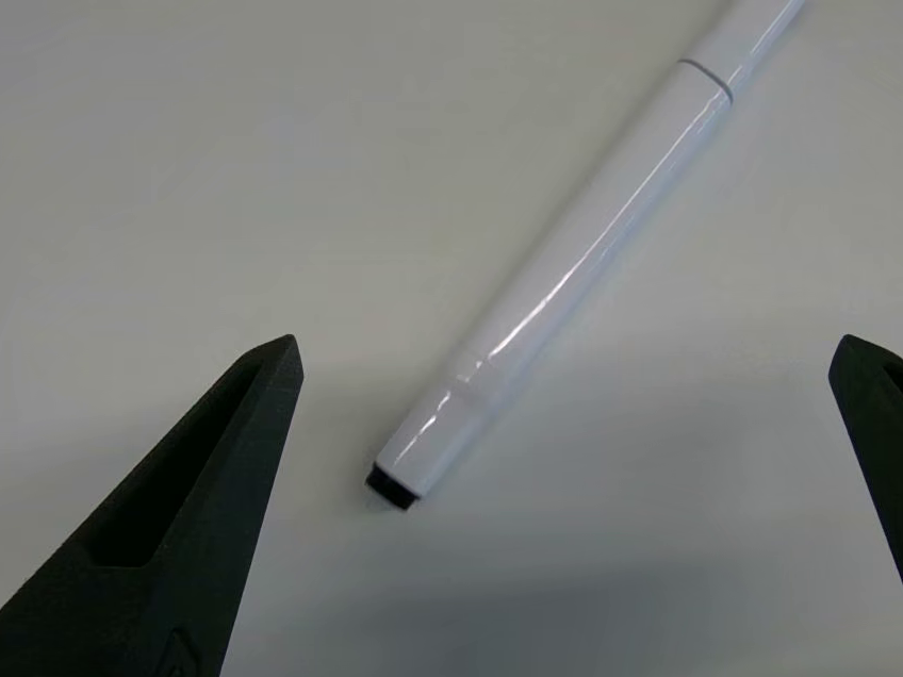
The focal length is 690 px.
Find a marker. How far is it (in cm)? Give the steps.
Pixel: (666, 134)
Edges: (557, 221), (609, 261)
Size in the image = √((609 − 557)² + (261 − 221)²) = 66 px
Physical size ≈ 1.5 cm
Depth = focal length × physical size / size in the image = 690 × 1.5 / 66 = 15.7 cm
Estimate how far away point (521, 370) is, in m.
0.154
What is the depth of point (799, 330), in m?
0.158
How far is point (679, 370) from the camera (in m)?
0.158
